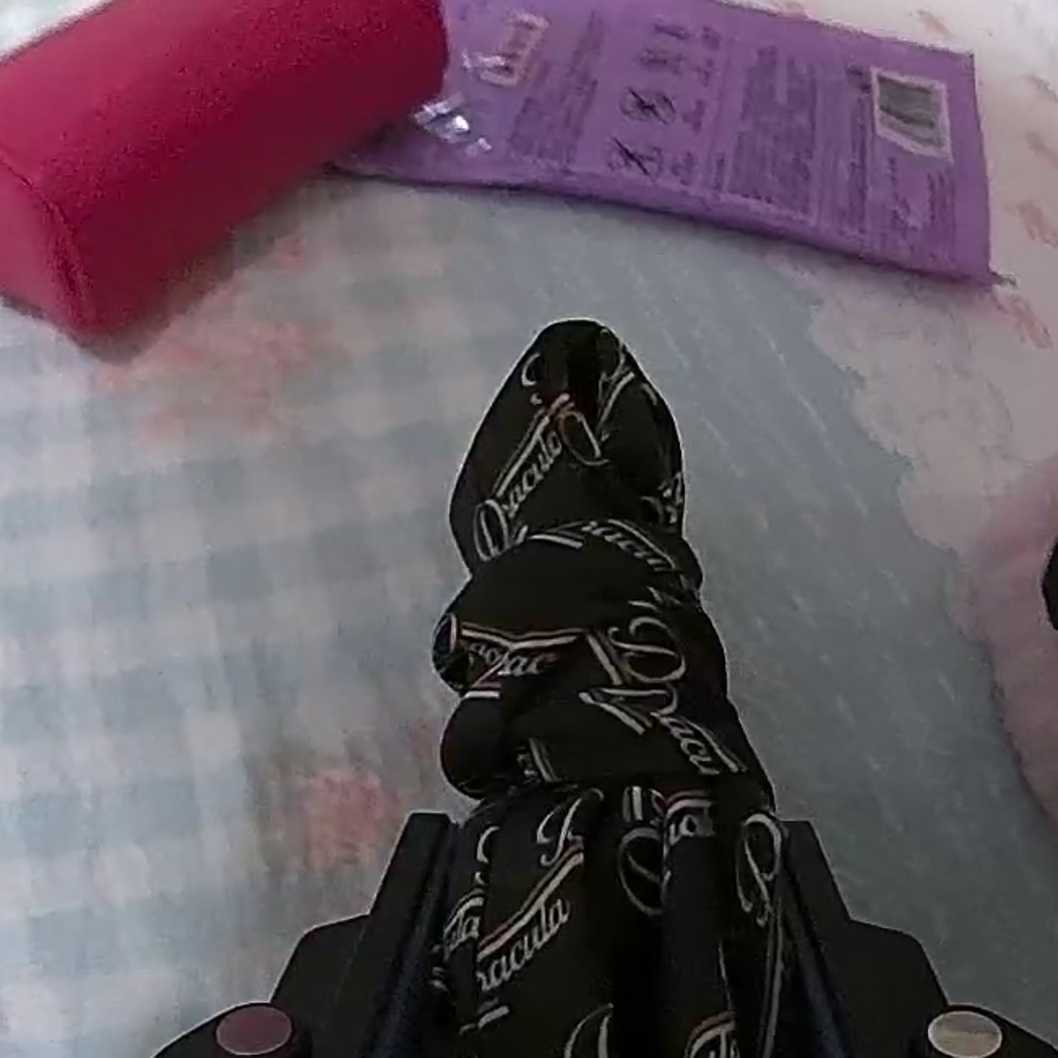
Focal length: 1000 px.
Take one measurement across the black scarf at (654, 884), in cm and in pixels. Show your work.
Actual size ≈ 3.2 cm
Endpoints: (454, 877), (777, 889)
Size in pixels = √((777 − 454)² + (889 − 877)²) = 323 px
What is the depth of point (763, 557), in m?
0.155
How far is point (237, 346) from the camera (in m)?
0.159
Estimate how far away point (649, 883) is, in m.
0.093
